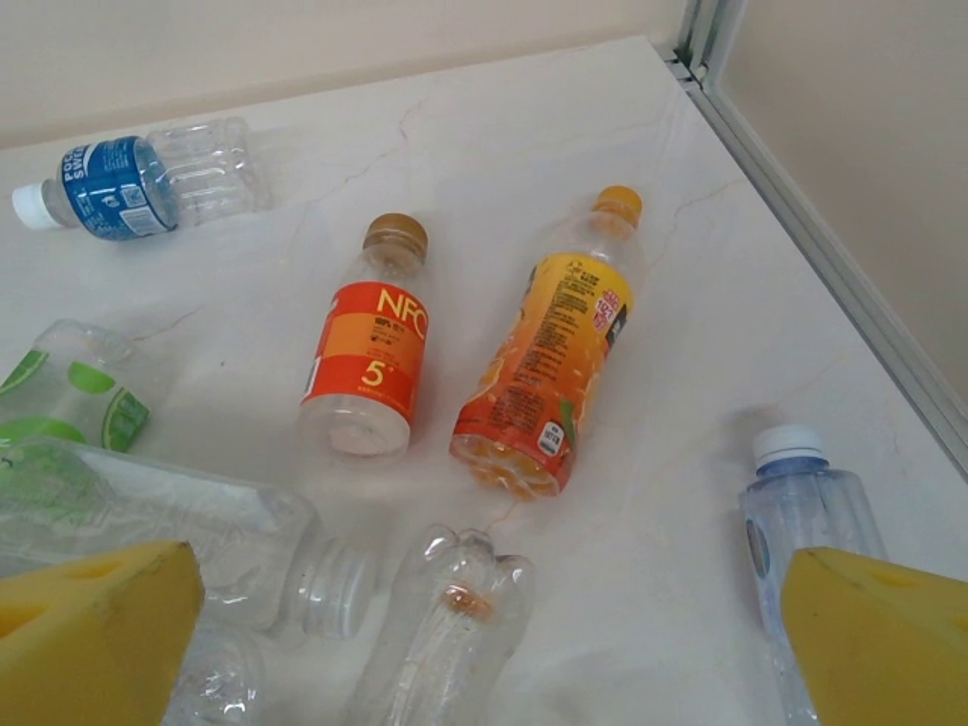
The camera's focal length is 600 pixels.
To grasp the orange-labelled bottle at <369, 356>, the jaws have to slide left.
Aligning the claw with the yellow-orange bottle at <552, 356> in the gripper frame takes 3 centimeters right and 6 centimeters down.
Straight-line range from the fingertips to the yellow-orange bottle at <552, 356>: 21 centimeters.
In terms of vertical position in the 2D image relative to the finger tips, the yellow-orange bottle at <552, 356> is further up.
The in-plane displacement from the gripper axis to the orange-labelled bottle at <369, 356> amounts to 6 centimeters left and 6 centimeters down.
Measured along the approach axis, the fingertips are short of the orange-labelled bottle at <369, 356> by 20 centimeters.
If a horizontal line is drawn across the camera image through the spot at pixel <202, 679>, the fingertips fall above it.
